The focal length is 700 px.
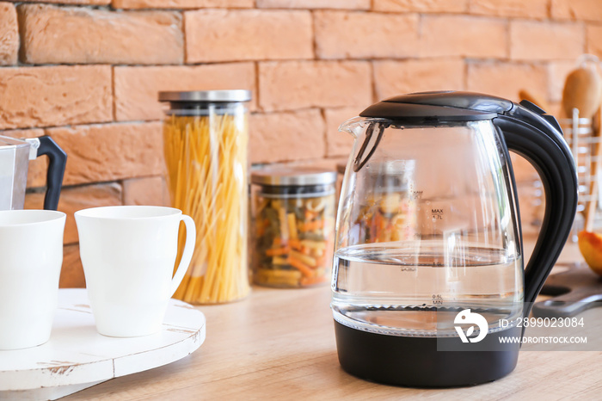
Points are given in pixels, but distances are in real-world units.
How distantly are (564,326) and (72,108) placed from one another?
2.30ft

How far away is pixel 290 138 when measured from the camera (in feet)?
4.03

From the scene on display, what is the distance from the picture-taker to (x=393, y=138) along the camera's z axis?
67 cm

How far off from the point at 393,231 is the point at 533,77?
1.08m

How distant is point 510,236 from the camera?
0.67 metres

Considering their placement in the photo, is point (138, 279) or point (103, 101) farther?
point (103, 101)

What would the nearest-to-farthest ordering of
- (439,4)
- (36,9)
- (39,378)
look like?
(39,378)
(36,9)
(439,4)

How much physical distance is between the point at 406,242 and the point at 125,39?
56cm

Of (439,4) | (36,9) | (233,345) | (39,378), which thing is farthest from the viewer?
(439,4)

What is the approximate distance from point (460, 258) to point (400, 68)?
792 millimetres

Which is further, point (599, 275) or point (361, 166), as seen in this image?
point (599, 275)

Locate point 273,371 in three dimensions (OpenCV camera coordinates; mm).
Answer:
(-28, 169, 693)

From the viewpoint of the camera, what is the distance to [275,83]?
1.19 meters

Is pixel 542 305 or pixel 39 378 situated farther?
pixel 542 305

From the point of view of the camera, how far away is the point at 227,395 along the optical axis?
24.9 inches

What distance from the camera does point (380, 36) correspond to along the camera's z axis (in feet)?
4.34

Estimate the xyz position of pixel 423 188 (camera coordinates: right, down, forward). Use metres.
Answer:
(0.12, -0.01, 0.66)

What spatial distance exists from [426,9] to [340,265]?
2.79 ft

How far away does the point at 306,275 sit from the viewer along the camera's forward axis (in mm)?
1045

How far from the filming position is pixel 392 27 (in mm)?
1342

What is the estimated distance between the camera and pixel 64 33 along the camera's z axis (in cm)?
95

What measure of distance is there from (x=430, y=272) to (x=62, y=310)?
42 cm

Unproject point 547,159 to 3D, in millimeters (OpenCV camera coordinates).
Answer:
(231, -38, 655)
